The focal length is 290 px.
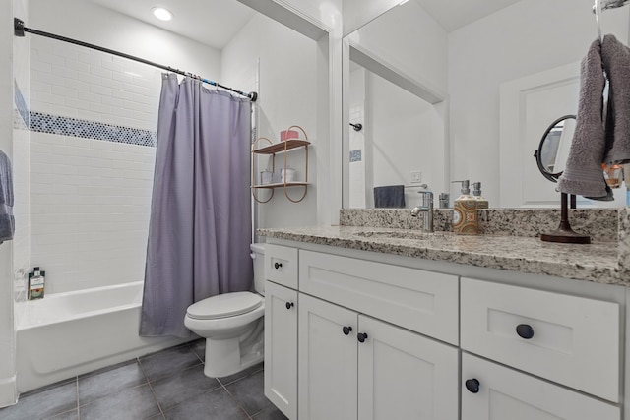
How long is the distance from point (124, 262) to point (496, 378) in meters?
2.73

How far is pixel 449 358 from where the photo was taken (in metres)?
0.69

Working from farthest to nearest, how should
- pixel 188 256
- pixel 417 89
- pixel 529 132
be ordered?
pixel 188 256 → pixel 417 89 → pixel 529 132

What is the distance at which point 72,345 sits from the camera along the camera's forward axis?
1.67 meters

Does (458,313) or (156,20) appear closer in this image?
(458,313)

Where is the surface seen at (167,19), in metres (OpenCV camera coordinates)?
(-1.27, -1.65, 2.47)

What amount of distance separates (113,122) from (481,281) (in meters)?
2.87

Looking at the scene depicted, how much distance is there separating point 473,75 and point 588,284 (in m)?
0.98

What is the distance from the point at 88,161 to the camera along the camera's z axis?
2293mm

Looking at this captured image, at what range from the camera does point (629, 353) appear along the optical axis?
473mm

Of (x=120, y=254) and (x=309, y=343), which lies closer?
(x=309, y=343)

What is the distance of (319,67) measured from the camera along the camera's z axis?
5.66 feet

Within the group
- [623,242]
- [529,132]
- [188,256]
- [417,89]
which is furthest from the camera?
[188,256]

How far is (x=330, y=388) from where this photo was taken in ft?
3.30

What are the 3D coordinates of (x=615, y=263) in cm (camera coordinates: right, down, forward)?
(55, 10, 52)

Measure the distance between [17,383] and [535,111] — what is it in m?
2.70

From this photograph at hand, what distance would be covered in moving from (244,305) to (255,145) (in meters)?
1.33

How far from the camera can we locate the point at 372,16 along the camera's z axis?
157cm

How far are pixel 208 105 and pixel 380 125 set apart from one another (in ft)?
4.62

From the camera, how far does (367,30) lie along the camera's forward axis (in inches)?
63.7

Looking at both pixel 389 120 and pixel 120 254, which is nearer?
pixel 389 120

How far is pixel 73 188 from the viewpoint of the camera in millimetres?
2229

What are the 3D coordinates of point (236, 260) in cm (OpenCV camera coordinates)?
(-63, 40, 229)
